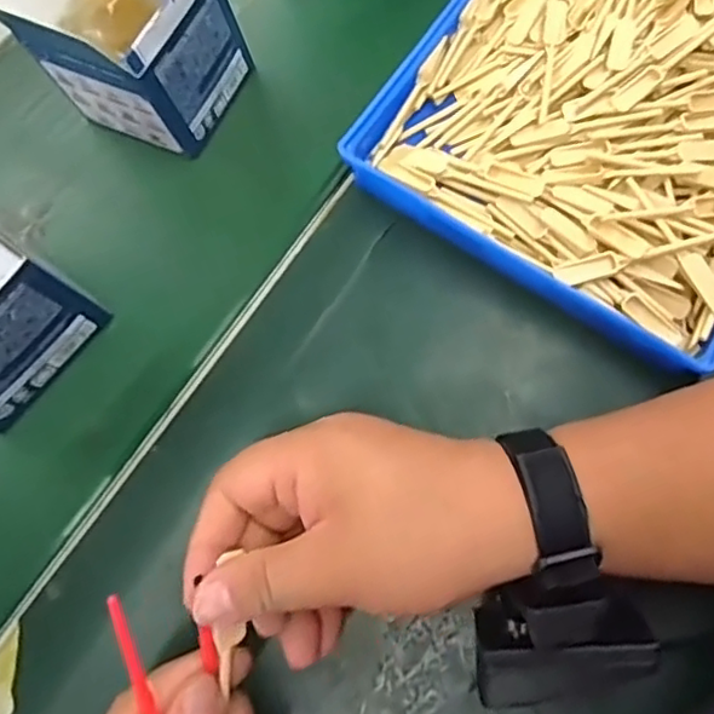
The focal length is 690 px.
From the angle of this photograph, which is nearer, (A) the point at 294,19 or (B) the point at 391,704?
(B) the point at 391,704

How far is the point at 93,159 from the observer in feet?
1.453

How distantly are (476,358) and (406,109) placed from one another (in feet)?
0.505

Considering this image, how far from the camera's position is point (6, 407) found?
1.314ft

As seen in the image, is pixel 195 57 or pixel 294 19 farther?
pixel 294 19

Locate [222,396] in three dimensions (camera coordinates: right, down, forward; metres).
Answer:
(-0.070, 0.015, 0.399)

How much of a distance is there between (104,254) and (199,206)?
0.061 metres

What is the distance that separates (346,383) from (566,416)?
0.397 feet

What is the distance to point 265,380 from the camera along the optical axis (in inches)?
15.54

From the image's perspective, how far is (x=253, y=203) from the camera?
1.455 ft

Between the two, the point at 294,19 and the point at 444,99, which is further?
the point at 294,19

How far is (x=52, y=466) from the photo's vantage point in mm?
438

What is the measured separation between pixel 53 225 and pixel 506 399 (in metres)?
0.287

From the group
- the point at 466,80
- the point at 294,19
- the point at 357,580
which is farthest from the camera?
the point at 294,19

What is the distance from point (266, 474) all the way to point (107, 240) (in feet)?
0.698

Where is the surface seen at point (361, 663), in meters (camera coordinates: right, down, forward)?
(0.006, 0.137, 0.374)

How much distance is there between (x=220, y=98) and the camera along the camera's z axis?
1.407 ft

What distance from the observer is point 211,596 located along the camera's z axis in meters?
0.298

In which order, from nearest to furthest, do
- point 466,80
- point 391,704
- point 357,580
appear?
point 357,580 → point 391,704 → point 466,80

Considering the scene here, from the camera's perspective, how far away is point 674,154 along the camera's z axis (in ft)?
1.208

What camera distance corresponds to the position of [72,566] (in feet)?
1.292

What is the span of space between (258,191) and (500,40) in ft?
0.605

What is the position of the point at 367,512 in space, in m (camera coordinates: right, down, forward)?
(0.006, 0.054, 0.284)
